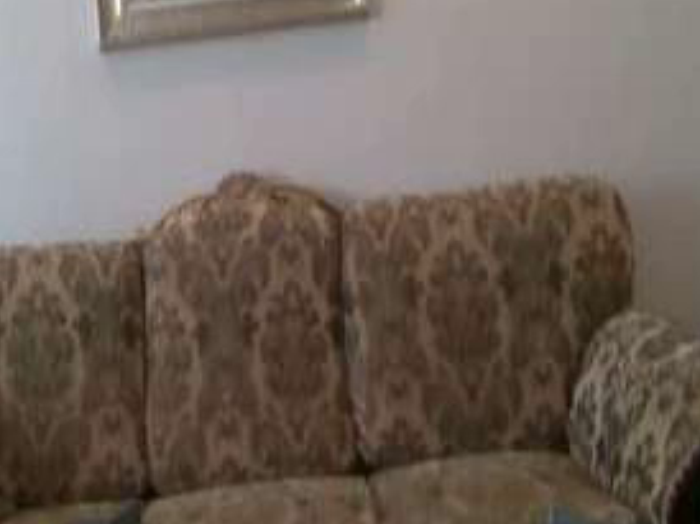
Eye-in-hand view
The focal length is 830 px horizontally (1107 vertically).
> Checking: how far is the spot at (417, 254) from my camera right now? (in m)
2.19
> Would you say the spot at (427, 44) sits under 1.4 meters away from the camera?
no
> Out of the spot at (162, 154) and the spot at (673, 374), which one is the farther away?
spot at (162, 154)
